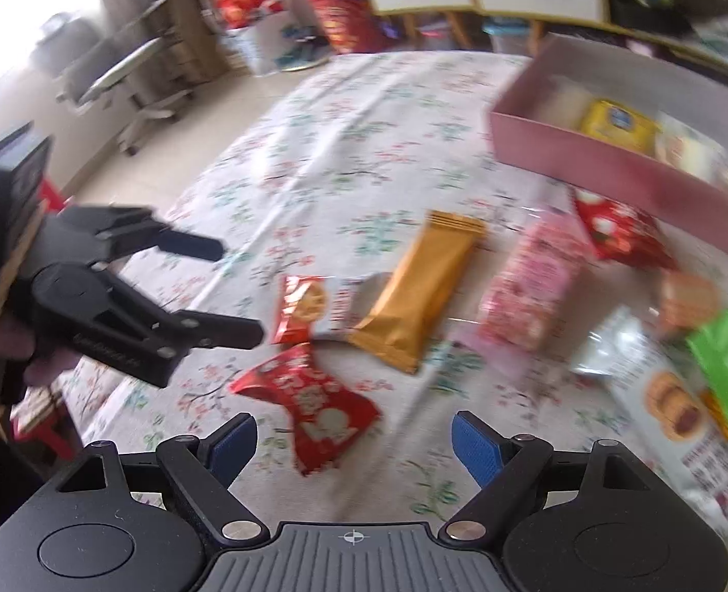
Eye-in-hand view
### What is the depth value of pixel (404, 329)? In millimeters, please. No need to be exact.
around 205 millimetres

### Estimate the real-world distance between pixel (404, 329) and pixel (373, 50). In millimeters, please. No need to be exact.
around 1473 millimetres

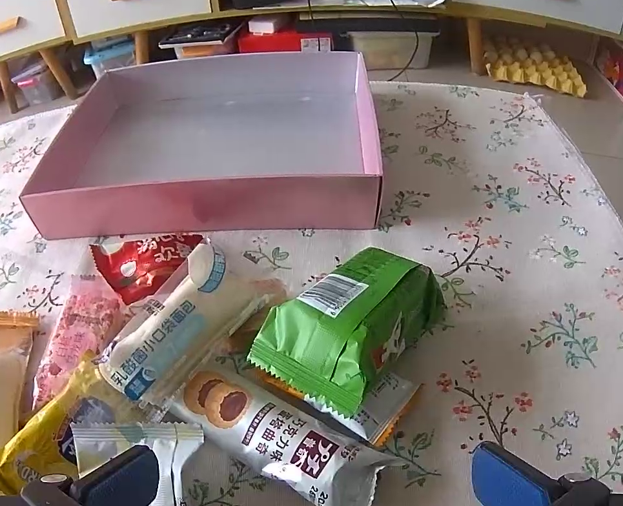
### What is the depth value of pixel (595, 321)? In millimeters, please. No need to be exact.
around 255 millimetres

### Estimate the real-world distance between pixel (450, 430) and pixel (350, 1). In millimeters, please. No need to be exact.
around 1003 millimetres

